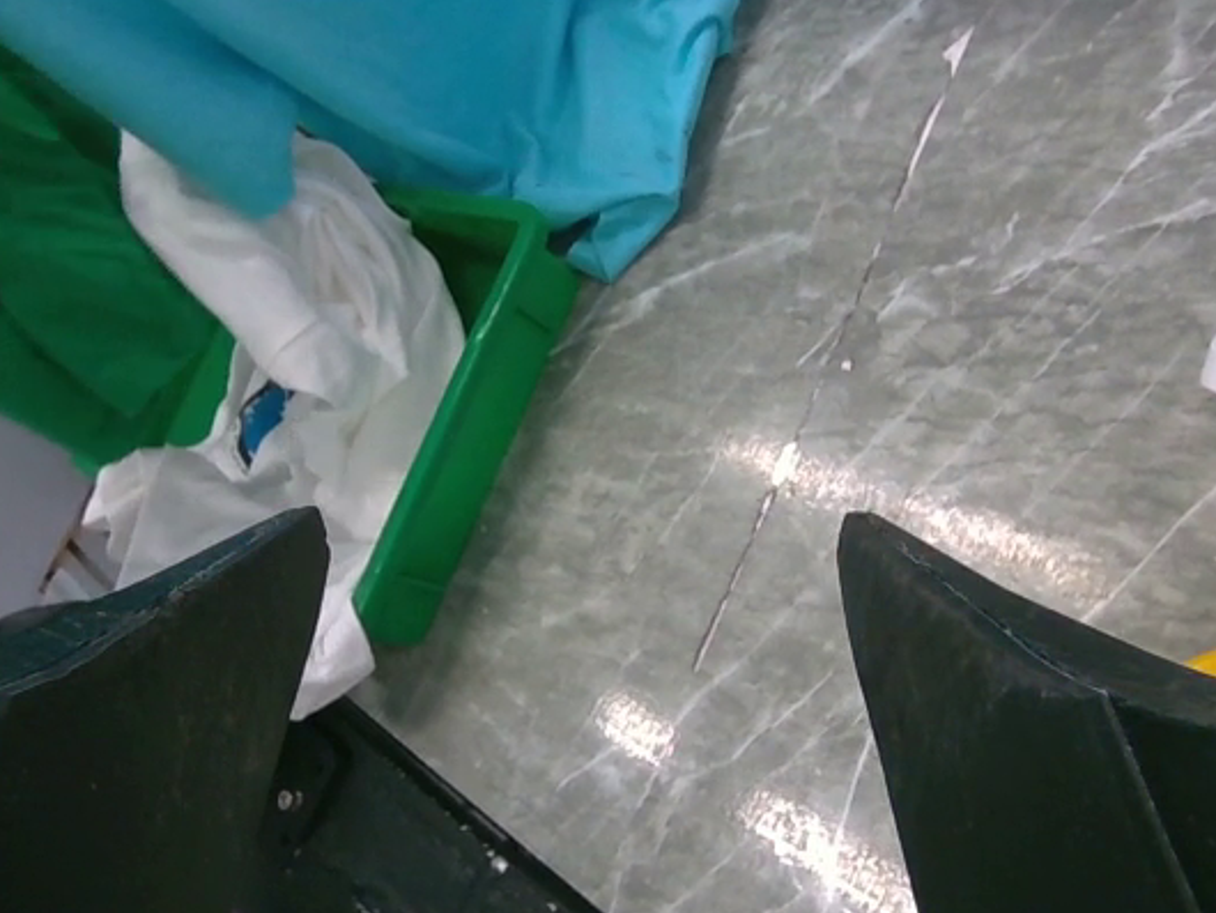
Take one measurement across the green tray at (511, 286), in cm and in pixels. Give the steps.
Actual size ≈ 19.4 cm
Opposite edges: (458, 562), (483, 198)
Apparent size = √((483 − 458)² + (562 − 198)²) = 365 px
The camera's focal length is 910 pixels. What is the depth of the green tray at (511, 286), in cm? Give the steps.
Distance = focal length × actual size ÷ apparent size = 910 × 19.4 ÷ 365 = 48.4 cm
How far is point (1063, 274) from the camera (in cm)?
35.8
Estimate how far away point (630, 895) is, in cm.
37.2
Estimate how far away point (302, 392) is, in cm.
47.7
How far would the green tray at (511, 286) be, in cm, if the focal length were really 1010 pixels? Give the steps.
Distance = focal length × actual size ÷ apparent size = 1010 × 19.4 ÷ 365 = 53.7 cm
